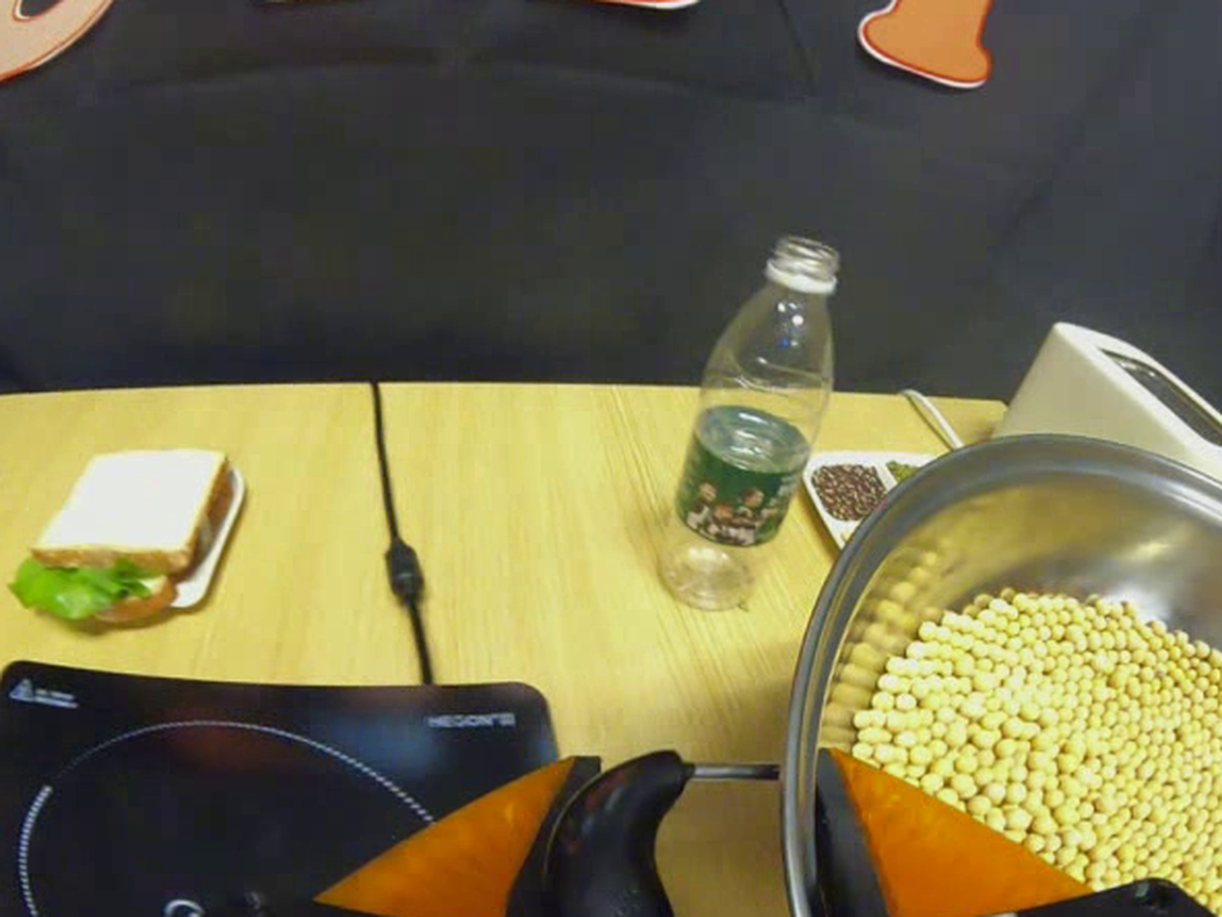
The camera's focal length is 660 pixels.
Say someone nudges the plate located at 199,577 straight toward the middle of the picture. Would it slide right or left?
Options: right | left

right

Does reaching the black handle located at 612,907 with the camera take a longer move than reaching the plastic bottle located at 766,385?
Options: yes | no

no

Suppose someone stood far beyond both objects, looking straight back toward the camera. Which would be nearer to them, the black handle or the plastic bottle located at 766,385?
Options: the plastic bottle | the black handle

the plastic bottle

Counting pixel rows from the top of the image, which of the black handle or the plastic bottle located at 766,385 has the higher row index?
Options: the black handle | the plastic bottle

the black handle

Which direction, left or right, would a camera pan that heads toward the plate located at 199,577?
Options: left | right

left

